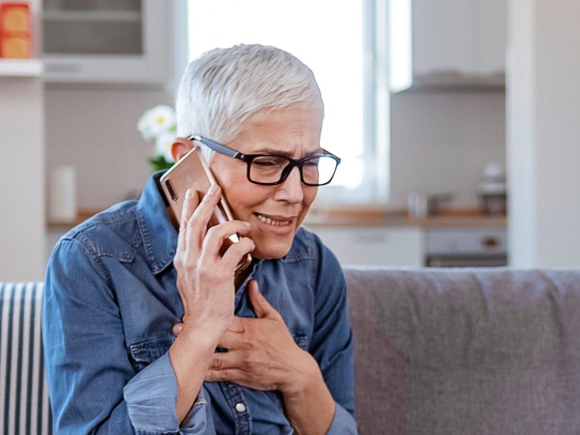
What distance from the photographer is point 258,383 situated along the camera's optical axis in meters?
1.29

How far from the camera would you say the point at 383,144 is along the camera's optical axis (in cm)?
524

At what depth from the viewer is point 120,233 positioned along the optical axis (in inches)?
49.5

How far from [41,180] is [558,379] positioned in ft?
7.00

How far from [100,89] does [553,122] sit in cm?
254

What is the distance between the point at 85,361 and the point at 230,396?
245mm

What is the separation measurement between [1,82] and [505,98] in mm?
3203

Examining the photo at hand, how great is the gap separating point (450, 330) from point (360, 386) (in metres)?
0.21

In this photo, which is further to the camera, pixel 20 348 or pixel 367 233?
pixel 367 233

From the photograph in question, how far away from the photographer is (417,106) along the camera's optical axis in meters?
5.26

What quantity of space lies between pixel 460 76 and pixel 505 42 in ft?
0.99

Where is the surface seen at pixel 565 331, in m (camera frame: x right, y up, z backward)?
(0.54, -0.22, -1.73)

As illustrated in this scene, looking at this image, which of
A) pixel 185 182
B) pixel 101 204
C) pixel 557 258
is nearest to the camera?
pixel 185 182

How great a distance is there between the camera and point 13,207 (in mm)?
3193

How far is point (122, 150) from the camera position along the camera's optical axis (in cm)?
508

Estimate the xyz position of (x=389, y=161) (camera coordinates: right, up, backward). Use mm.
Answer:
(598, 336, -5248)

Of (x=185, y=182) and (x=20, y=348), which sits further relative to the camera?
(x=20, y=348)

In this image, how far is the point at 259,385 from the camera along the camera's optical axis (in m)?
1.29

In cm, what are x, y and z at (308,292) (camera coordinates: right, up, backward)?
(3, -12, -144)

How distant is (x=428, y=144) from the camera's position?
17.4ft

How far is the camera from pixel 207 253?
3.74 ft

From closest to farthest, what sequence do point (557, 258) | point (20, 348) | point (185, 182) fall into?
point (185, 182)
point (20, 348)
point (557, 258)
